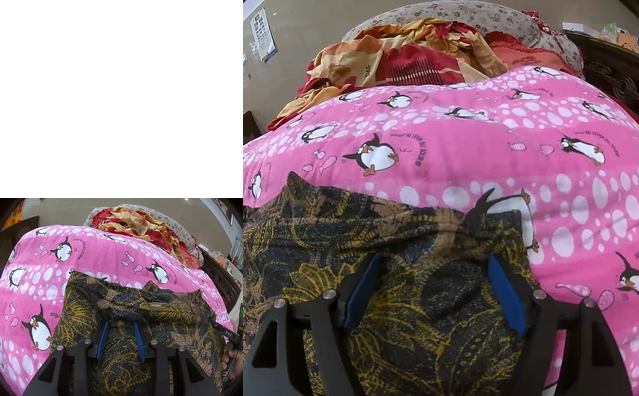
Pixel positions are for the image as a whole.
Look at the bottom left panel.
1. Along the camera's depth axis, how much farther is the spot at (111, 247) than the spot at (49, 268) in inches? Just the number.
1.3
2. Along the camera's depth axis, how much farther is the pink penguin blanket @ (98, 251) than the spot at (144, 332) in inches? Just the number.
1.7
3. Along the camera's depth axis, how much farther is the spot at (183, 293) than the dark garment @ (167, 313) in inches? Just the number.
1.8
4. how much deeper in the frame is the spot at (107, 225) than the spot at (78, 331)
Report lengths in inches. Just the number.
7.4
